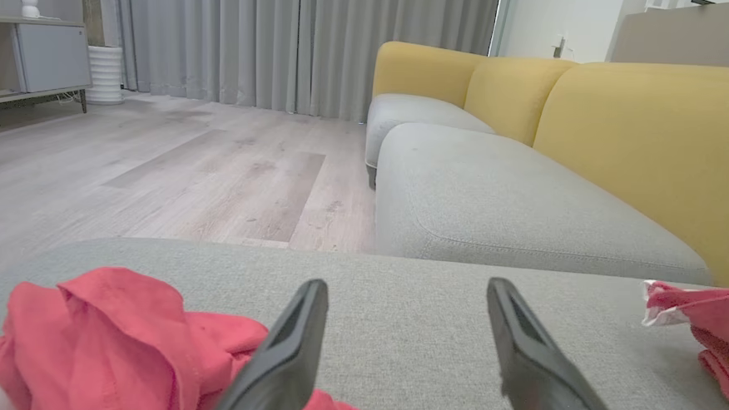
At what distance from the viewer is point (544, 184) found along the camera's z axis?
2.809 feet

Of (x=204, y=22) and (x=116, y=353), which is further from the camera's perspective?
(x=204, y=22)

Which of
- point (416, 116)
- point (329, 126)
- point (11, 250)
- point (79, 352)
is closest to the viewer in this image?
point (79, 352)

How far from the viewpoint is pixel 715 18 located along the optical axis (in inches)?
45.97

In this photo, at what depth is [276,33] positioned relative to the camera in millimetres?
3448

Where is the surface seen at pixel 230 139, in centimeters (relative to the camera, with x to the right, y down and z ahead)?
(-74.6, -36.0, 241.9)

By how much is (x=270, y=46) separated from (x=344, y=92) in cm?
67.0

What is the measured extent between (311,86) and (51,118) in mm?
1803

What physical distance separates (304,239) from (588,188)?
827 millimetres

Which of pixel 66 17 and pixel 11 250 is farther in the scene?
pixel 66 17

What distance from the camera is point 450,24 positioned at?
3397 millimetres

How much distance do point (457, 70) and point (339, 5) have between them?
4.119 ft

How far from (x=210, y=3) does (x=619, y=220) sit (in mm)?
3494

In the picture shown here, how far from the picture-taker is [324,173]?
6.621ft

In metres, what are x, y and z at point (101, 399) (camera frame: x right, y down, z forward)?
(-0.096, 0.071, 0.146)

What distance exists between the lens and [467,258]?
1.979ft

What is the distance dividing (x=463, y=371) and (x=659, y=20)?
171.2 cm

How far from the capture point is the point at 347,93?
11.734ft

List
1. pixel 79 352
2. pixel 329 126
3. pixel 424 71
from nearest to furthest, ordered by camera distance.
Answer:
pixel 79 352
pixel 424 71
pixel 329 126

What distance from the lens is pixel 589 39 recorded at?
6.132ft

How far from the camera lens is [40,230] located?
3.876 ft

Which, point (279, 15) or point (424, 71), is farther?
point (279, 15)

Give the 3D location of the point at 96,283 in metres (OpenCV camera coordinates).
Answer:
(-0.118, 0.035, 0.184)
